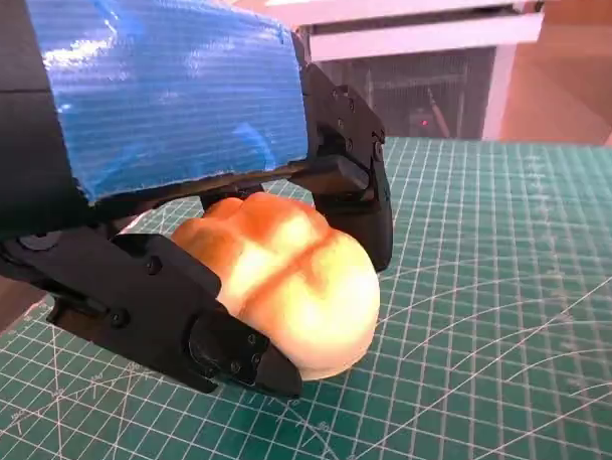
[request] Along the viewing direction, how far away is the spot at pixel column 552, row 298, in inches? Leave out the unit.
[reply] 7.4
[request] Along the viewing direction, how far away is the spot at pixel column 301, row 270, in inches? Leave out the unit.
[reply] 4.5
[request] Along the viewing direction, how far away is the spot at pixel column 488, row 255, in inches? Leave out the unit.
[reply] 8.5
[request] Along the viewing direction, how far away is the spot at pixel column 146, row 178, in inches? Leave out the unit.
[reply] 2.5
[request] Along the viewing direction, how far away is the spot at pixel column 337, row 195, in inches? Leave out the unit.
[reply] 5.3
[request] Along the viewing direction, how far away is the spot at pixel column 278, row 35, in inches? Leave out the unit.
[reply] 3.2
